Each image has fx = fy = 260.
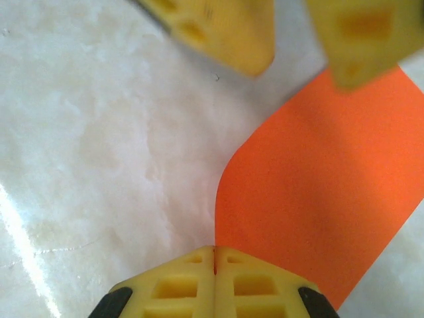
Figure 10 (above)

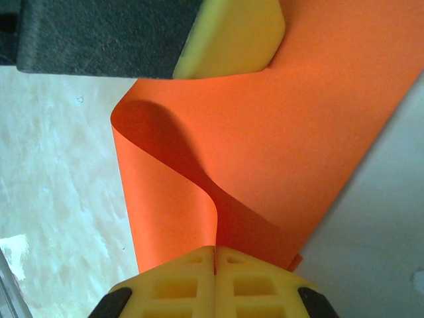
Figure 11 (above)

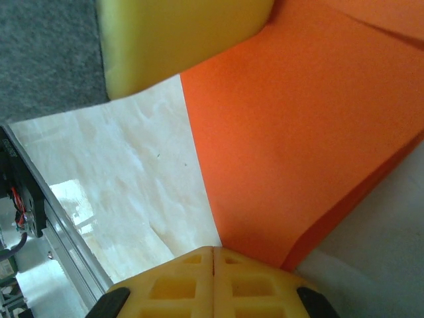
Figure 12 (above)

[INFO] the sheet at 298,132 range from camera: 2.5 in
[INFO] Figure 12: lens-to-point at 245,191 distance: 3.1 in
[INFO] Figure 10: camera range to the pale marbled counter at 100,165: 4.9 in
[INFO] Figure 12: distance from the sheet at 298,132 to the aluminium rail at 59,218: 10.2 in
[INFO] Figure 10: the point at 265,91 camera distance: 6.0 in
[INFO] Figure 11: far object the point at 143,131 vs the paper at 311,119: The point at 143,131
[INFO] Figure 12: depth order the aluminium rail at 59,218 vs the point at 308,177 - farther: The aluminium rail at 59,218
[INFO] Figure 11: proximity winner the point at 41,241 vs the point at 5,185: The point at 41,241
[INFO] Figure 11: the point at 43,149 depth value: 7.5 in
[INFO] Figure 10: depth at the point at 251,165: 5.4 in
